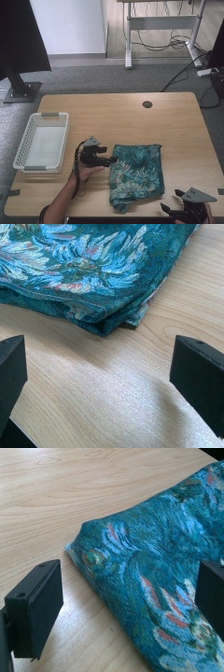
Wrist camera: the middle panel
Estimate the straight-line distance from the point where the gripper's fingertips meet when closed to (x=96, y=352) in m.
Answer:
0.020

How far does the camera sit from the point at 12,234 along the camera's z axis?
187 mm

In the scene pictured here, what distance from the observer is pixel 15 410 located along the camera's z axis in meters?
0.109

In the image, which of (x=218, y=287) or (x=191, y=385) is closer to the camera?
(x=191, y=385)

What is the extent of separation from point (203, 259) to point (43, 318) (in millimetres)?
143

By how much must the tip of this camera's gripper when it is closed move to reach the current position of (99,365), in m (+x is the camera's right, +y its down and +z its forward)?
(0.001, 0.010, 0.014)

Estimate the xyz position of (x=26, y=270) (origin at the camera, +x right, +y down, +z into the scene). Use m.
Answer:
(-0.066, -0.051, 0.148)

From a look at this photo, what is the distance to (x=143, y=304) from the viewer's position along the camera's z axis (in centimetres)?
14.4

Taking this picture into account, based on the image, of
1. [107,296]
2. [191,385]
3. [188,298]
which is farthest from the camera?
[188,298]

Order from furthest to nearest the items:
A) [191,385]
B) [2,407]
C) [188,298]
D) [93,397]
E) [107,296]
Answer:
[188,298] > [107,296] > [93,397] > [191,385] > [2,407]

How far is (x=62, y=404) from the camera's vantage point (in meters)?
0.111

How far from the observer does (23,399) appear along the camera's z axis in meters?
0.112

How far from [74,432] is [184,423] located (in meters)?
0.056

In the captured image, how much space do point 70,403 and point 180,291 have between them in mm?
115

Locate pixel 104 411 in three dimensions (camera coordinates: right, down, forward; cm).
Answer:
(-0.5, 4.1, 11.0)

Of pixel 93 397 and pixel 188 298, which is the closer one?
pixel 93 397

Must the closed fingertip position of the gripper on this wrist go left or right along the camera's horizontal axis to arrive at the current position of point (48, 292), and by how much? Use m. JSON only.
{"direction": "left", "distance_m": 0.031}

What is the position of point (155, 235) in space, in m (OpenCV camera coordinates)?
(0.031, -0.074, 0.154)

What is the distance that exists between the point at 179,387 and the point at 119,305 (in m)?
0.054

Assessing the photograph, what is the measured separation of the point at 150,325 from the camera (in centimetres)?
14.4

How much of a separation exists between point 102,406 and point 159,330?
2.52 inches

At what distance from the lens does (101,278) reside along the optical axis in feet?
0.508

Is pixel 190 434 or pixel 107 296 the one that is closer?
pixel 190 434

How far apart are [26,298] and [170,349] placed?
0.106m

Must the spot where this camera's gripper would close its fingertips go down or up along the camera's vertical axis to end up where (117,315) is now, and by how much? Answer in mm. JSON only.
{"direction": "up", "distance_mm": 21}

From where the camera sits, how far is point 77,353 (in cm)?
13.1

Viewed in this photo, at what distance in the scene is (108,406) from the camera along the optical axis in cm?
11.1
